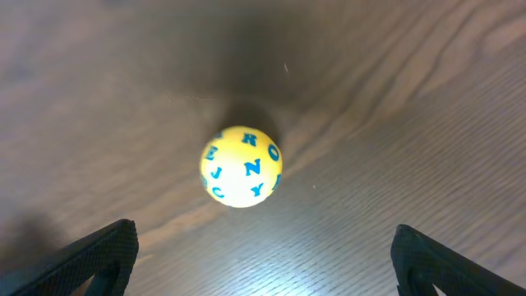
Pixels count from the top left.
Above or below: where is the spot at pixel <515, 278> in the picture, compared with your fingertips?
Below.
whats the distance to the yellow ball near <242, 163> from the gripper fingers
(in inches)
About 3.9 in.
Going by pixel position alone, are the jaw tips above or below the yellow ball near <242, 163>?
Below.
